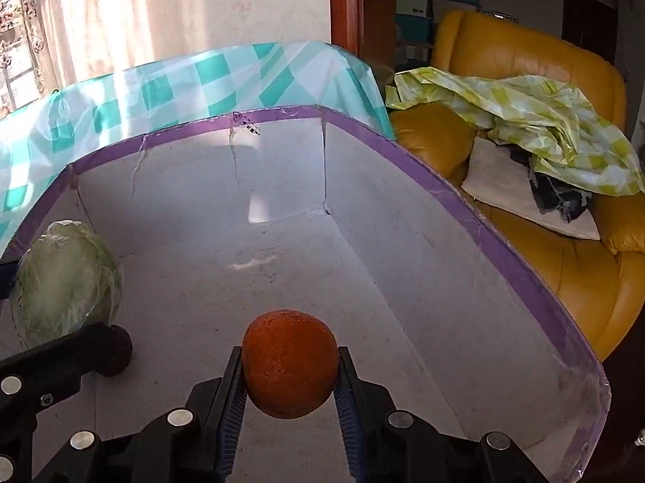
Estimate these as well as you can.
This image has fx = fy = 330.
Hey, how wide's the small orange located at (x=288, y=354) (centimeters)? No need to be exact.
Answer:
Something like 3 cm.
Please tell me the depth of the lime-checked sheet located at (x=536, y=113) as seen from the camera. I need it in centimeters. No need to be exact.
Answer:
64 cm or so.
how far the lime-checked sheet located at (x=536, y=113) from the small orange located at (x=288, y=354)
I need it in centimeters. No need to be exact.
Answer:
Somewhere around 102 cm.
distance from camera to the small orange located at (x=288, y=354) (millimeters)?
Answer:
Somewhere near 96 mm.
